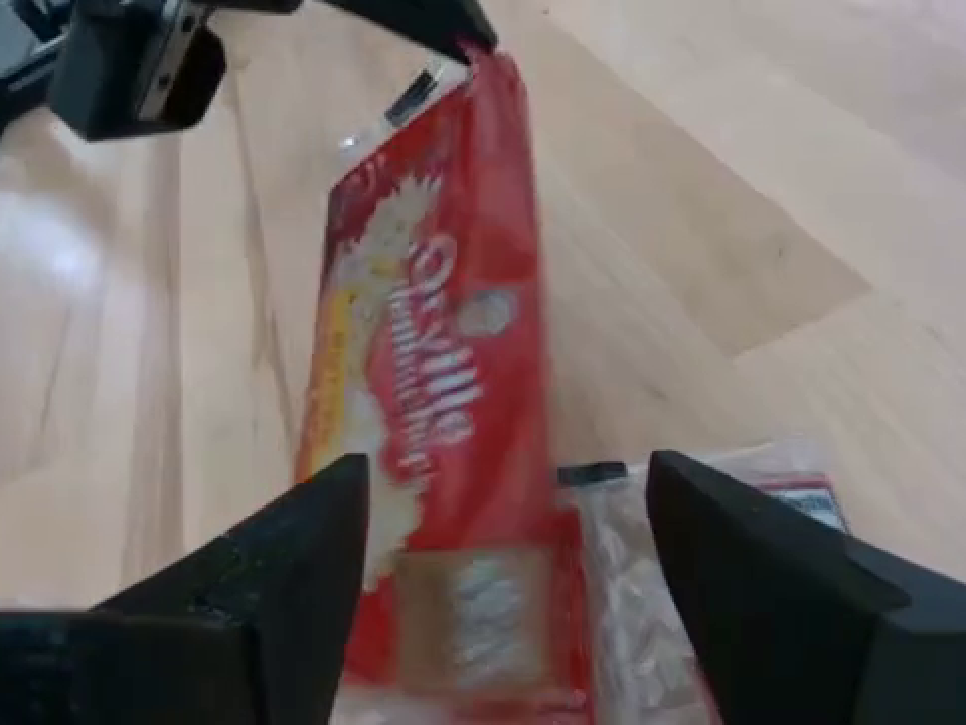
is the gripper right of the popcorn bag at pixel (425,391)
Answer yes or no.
yes

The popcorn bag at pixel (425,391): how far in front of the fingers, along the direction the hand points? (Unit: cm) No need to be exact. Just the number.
3

